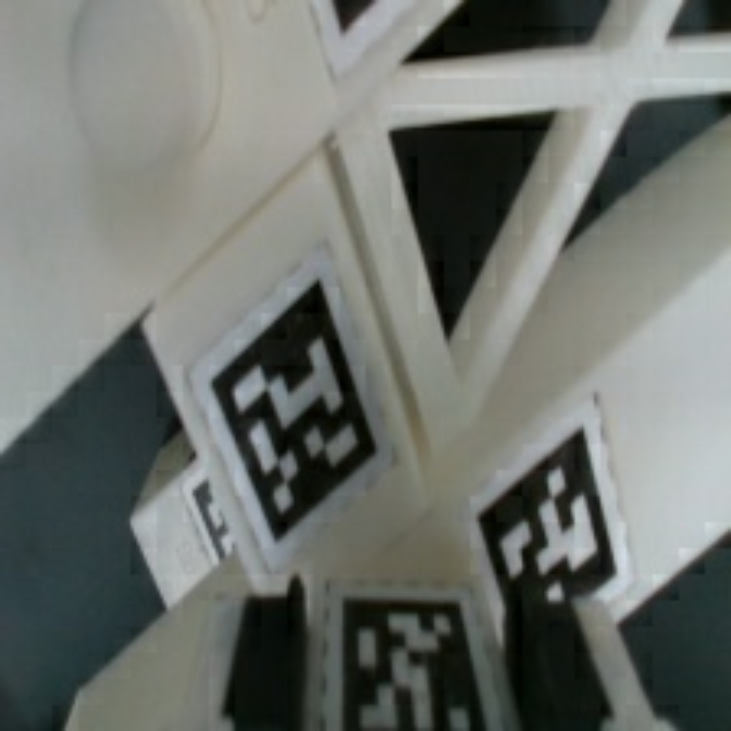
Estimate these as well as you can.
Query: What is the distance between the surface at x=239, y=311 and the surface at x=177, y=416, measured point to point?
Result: Somewhere around 89mm.
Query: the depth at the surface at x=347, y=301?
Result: About 109mm from the camera.
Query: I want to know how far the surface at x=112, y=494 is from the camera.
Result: I'd say 189mm.
